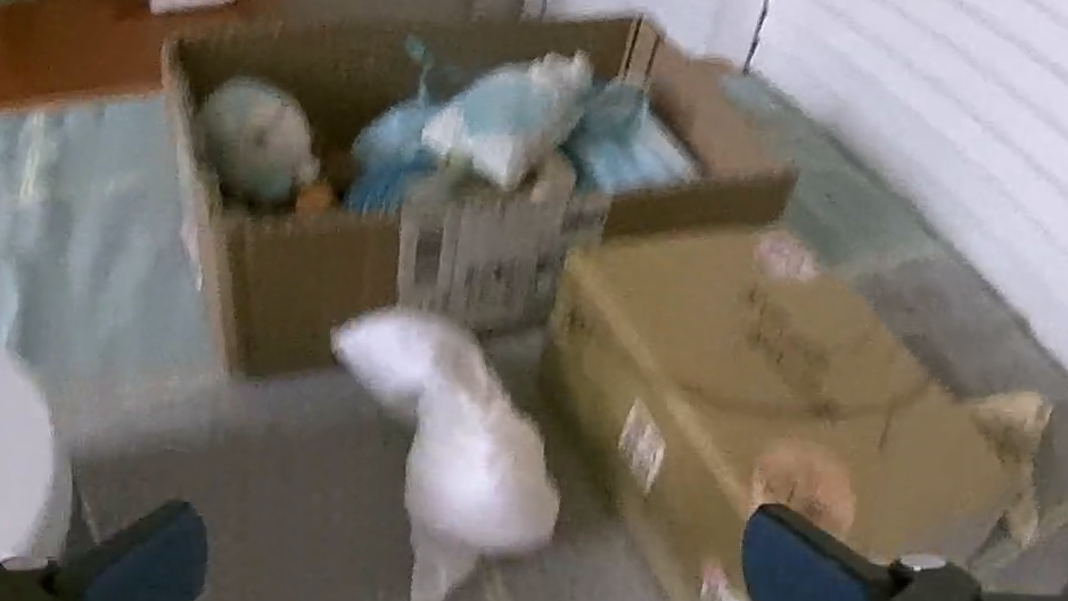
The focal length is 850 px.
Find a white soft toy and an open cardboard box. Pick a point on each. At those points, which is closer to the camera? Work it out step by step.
White soft toy: at (469, 458), depth ≈ 23.2 cm
Open cardboard box: at (304, 276), depth ≈ 25.7 cm
Depths: 23.2 < 25.7
Closer: white soft toy
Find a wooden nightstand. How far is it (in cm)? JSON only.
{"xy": [31, 48], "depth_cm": 57.8}
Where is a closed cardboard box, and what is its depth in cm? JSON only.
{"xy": [771, 412], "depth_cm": 21.9}
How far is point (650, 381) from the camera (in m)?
0.230
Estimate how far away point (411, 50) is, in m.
0.366
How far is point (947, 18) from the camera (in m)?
0.406
